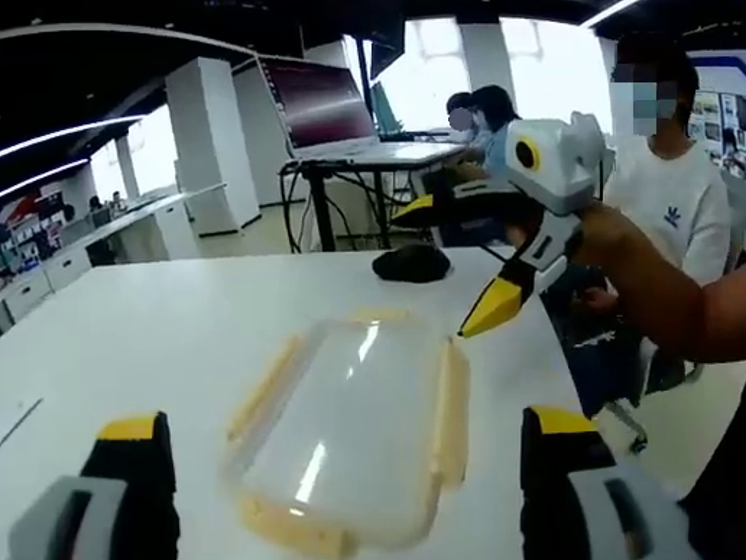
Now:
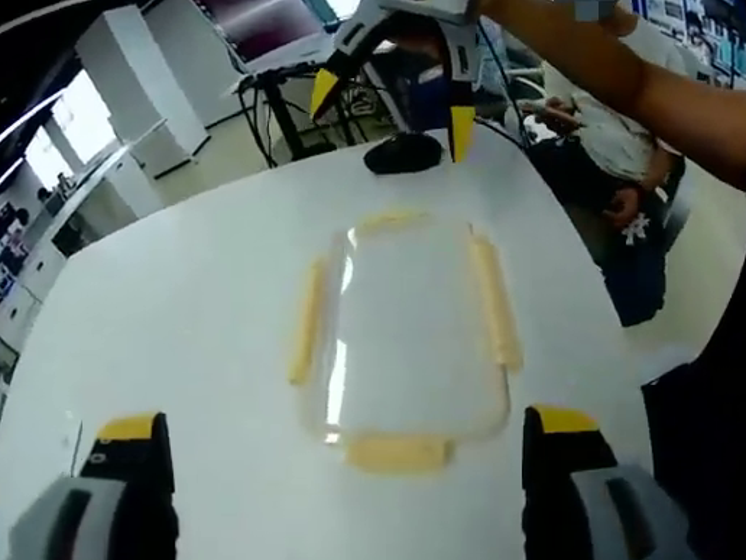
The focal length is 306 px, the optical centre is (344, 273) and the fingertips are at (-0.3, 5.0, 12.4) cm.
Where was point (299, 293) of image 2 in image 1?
[270, 361]
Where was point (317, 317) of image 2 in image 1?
[273, 386]
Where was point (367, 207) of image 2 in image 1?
[360, 304]
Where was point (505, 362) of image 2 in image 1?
[440, 472]
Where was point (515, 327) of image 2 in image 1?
[465, 444]
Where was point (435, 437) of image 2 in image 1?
[336, 524]
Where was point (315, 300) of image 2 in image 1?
[278, 369]
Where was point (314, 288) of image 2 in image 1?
[281, 361]
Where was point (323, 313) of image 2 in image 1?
[280, 383]
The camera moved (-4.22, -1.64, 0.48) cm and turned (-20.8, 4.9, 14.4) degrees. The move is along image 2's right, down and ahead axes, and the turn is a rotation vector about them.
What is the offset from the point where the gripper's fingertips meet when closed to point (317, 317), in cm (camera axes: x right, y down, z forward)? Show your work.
Match in image 1: (273, 386)
Lens distortion: small
Corrected for the turn = (273, 386) rotated by (20.8, -4.9, -14.4) degrees = (267, 288)
Disparity in x = 267 - 317 = -50 px
Pixels from centre = 267 - 344 = -77 px
Depth = (focal length * move right - pixels from centre * move ahead) / disparity = (306 * (-4.22) - (-77) * 0.48) / (-50) = (-1291.32 - (-36.96)) / (-50) = -1254.36 / (-50) = 25.1 cm
Right of the camera = (x - centre x) * depth / focal length = (317 - 344) * 25.1 / 306 = -2.2 cm
Down from the camera = (y - centre y) * depth / focal length = (317 - 273) * 25.1 / 306 = 3.6 cm
From the fingertips = (right, down, depth) - fingertips = (-2.2, 3.6, 25.1) - (-0.3, 5.0, 12.4) = (-1.9, -1.4, 12.7) cm
Between the fingers? no
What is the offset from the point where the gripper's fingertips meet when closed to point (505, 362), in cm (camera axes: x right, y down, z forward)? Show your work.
Match in image 1: (440, 472)
Lens distortion: noticeable, but triangulation still works here
Corrected for the turn = (440, 472) rotated by (20.8, -4.9, -14.4) degrees = (428, 316)
Disparity in x = 428 - 505 = -77 px
Pixels from centre = 428 - 344 = 84 px
Depth = (focal length * move right - pixels from centre * move ahead) / disparity = (306 * (-4.22) - 84 * 0.48) / (-77) = (-1291.32 - 40.32) / (-77) = -1331.64 / (-77) = 17.3 cm
Right of the camera ~ 10.5 cm
Down from the camera ~ 5.8 cm
From the fingertips = (right, down, depth) - fingertips = (10.5, 5.8, 17.3) - (-0.3, 5.0, 12.4) = (10.8, 0.8, 4.9) cm
Between the fingers? no
